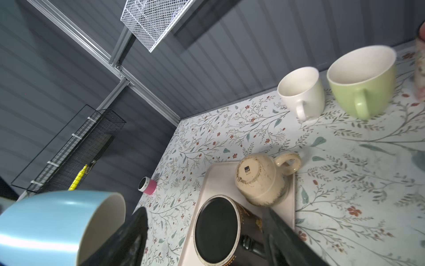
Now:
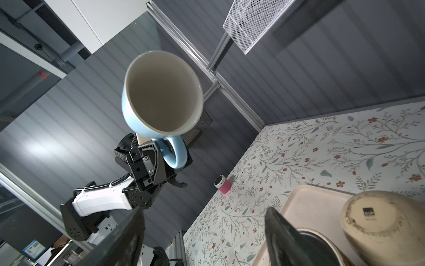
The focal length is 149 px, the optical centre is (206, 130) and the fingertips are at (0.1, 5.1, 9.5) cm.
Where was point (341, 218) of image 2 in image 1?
[235, 179]
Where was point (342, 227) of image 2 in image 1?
[236, 185]
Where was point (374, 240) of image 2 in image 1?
[251, 186]
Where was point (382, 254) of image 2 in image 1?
[254, 193]
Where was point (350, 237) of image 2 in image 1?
[240, 189]
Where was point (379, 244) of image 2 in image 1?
[253, 187]
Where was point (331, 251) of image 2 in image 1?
[229, 203]
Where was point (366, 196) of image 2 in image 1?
[245, 160]
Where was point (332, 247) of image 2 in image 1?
[230, 201]
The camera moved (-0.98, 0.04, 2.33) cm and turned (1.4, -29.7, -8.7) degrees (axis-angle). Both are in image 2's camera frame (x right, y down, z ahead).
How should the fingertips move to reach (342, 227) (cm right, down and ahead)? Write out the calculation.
Same point in image 1: (236, 185)
Lens distortion: small
Corrected for the turn = (236, 185) rotated by (-1.4, 29.7, 8.7) degrees = (323, 217)
Disparity in x = 323 - 342 = -19 px
Pixels from centre = 323 - 206 = 117 px
Depth = (focal length * move right - pixels from centre * move ahead) / disparity = (149 * (-0.98) - 117 * 2.33) / (-19) = (-146.02 - 272.61) / (-19) = -418.63 / (-19) = 22.0 cm
Right of the camera: about 20.3 cm
Down from the camera: about 13.3 cm
From the fingertips = (right, down, depth) - fingertips = (20.3, 13.3, 22.0) - (0.1, 5.1, 9.5) = (20.2, 8.2, 12.5) cm
If I closed now, would that point be between the fingertips? no
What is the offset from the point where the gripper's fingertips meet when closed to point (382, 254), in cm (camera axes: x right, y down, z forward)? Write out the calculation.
Same point in image 1: (254, 193)
Lens distortion: small
Corrected for the turn = (254, 193) rotated by (-1.4, 29.7, 8.7) degrees = (353, 239)
Disparity in x = 353 - 382 = -29 px
Pixels from centre = 353 - 206 = 147 px
Depth = (focal length * move right - pixels from centre * move ahead) / disparity = (149 * (-0.98) - 147 * 2.33) / (-29) = (-146.02 - 342.51) / (-29) = -488.53 / (-29) = 16.8 cm
Right of the camera: about 20.0 cm
Down from the camera: about 13.0 cm
From the fingertips = (right, down, depth) - fingertips = (20.0, 13.0, 16.8) - (0.1, 5.1, 9.5) = (19.9, 7.9, 7.3) cm
If I closed now, would that point be between the fingertips? no
